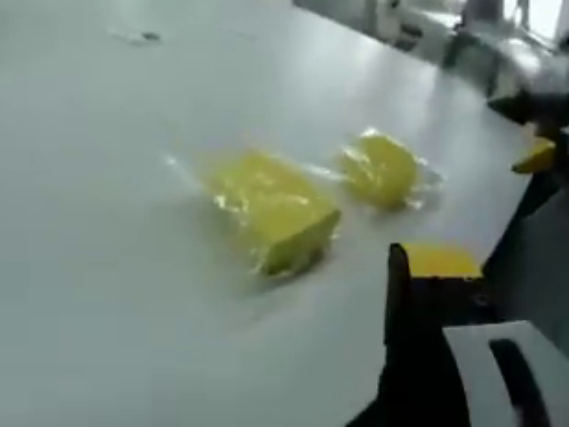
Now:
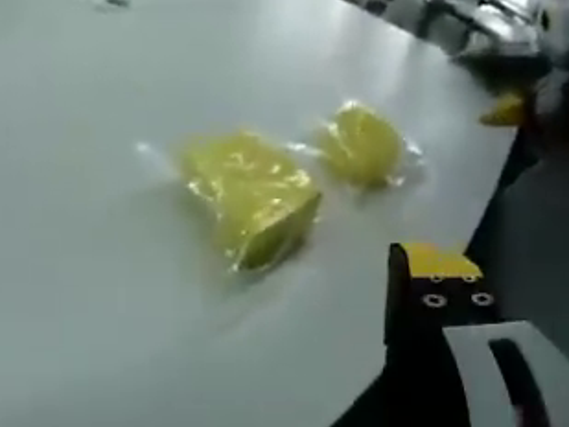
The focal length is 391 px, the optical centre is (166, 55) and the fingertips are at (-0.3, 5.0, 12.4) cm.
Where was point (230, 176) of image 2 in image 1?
[252, 189]
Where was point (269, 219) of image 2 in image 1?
[288, 231]
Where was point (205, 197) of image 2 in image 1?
[230, 209]
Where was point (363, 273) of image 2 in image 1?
[374, 283]
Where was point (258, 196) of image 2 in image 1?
[278, 208]
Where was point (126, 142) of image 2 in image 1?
[150, 162]
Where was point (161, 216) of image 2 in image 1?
[181, 228]
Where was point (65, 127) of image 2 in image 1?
[96, 145]
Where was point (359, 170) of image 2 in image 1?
[378, 191]
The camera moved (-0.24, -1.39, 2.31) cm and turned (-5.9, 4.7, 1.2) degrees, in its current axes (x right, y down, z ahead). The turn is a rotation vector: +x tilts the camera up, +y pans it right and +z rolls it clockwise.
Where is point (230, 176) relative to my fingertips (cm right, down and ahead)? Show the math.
In image 1: (252, 189)
Lens distortion: too large to triangulate
Depth ≈ 25.6 cm
Right of the camera ≈ 4.4 cm
Down from the camera ≈ 8.3 cm
From the fingertips = (right, down, depth) - fingertips = (4.4, 8.3, 25.6) - (-0.3, 5.0, 12.4) = (4.7, 3.3, 13.2) cm
Would the fingertips close on that exact spot? no
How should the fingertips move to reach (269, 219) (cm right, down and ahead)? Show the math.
In image 1: (288, 231)
Lens distortion: too large to triangulate
Depth ≈ 22.5 cm
Right of the camera ≈ 6.5 cm
Down from the camera ≈ 10.4 cm
From the fingertips = (right, down, depth) - fingertips = (6.5, 10.4, 22.5) - (-0.3, 5.0, 12.4) = (6.8, 5.4, 10.1) cm
Would the fingertips close on that exact spot? no
